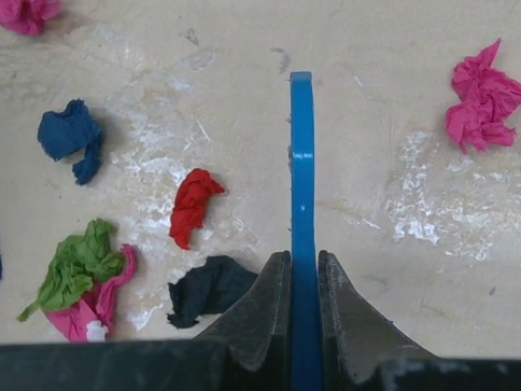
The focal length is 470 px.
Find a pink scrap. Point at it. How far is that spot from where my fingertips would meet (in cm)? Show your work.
Where the fingertips would meet: pixel (304, 288), depth ≈ 14.8 cm
Pink scrap: pixel (490, 92), depth ≈ 29.2 cm
Forward = object depth - fingertip depth = 29.2 - 14.8 = 14.4 cm
Right of the fingertips ≈ 11.5 cm
Down from the fingertips ≈ -9.7 cm
Distance = √(forward² + right² + down²) = √(14.4² + 11.5² + (-9.7)²) = 20.8 cm
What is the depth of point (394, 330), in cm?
9.0
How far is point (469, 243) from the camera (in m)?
0.31
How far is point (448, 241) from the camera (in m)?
0.31
